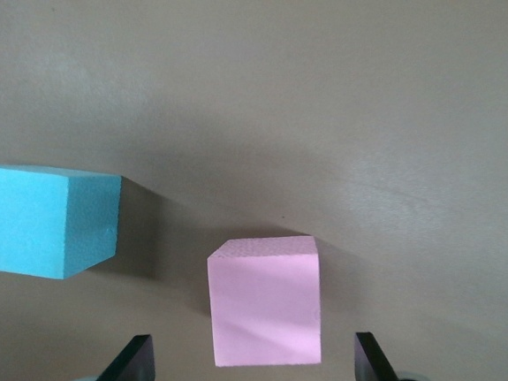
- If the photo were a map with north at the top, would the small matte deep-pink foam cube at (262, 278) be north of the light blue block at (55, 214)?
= no
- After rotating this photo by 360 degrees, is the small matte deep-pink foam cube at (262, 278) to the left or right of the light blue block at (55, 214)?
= right
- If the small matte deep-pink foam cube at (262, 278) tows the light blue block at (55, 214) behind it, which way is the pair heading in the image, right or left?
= right
